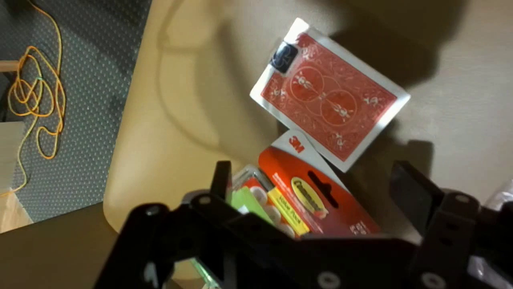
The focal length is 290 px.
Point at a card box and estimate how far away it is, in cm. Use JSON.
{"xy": [328, 94], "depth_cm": 20.8}
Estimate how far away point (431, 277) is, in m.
0.071
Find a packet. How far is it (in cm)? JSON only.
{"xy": [317, 192], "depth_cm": 21.9}
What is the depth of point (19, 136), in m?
1.451
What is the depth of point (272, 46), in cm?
25.6
